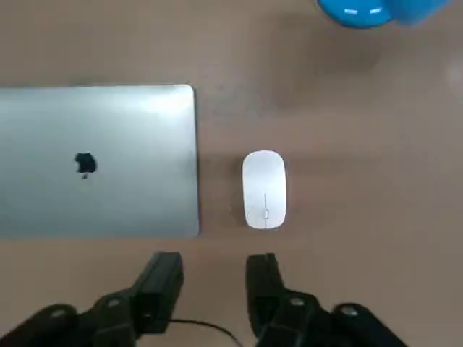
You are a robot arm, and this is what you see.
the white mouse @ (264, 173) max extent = 4.4 inches.
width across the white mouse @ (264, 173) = 2.3 inches.
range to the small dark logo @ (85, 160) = 15.1 inches.
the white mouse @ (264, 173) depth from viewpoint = 15.0 inches.
